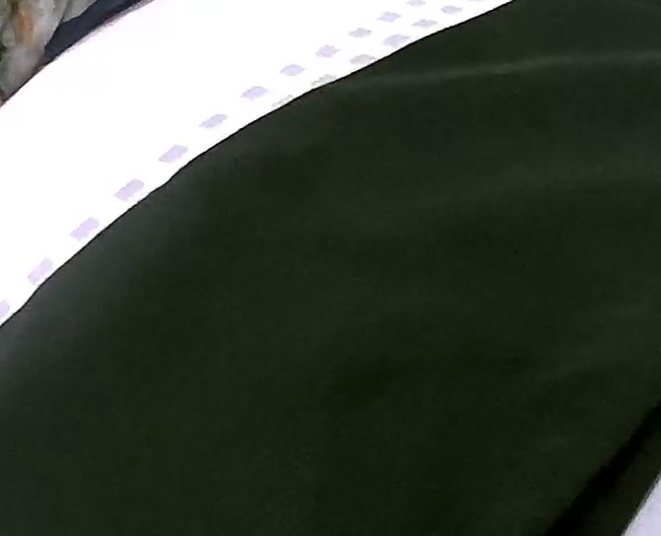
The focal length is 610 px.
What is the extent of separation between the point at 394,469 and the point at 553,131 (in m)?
0.142

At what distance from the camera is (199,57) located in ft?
1.145

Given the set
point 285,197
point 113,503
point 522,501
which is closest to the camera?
point 522,501

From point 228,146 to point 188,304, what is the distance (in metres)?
0.079

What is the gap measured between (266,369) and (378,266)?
0.045 meters

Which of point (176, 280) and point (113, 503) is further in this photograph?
point (176, 280)

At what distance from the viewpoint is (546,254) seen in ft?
0.554

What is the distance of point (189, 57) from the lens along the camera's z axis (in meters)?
0.353

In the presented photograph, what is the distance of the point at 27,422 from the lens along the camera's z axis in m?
0.169

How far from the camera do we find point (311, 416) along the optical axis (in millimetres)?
147

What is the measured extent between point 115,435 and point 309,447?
0.057 metres

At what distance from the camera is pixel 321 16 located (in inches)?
14.12

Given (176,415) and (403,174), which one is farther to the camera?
(403,174)

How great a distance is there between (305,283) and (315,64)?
16.9cm

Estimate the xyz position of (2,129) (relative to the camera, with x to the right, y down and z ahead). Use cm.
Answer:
(-22.3, -10.4, 36.2)

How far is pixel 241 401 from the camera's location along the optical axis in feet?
0.507

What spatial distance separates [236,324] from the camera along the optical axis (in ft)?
0.569

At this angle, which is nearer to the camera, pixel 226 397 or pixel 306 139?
pixel 226 397

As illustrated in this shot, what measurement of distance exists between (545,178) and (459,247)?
43mm

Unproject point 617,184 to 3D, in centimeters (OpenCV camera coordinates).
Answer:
(9.2, -3.1, 18.5)

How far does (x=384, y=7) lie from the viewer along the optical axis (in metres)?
0.352

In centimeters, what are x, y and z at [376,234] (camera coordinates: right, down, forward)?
(1.4, -1.0, 18.7)

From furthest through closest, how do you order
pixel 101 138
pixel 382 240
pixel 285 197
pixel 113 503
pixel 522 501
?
pixel 101 138, pixel 285 197, pixel 382 240, pixel 113 503, pixel 522 501
